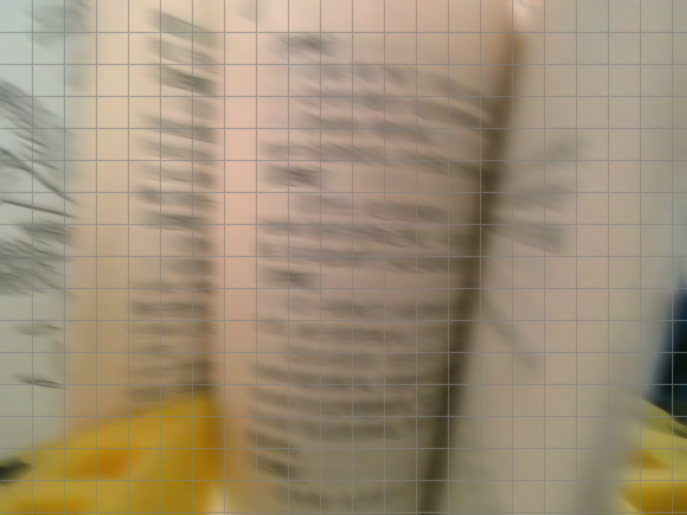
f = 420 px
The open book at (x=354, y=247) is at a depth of 6.7 centimetres.
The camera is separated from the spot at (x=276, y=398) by 7.4 centimetres.
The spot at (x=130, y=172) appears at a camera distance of 7.9 centimetres.
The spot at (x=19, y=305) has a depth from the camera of 7.5 centimetres.
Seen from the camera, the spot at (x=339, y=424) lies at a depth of 7.4 centimetres.
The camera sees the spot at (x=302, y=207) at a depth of 6.7 centimetres.
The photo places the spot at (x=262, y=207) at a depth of 6.9 centimetres.
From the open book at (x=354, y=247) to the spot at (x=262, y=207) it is 1.7 centimetres.
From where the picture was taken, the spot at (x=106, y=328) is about 8.2 centimetres away.
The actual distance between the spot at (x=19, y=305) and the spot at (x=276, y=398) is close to 4.9 centimetres.
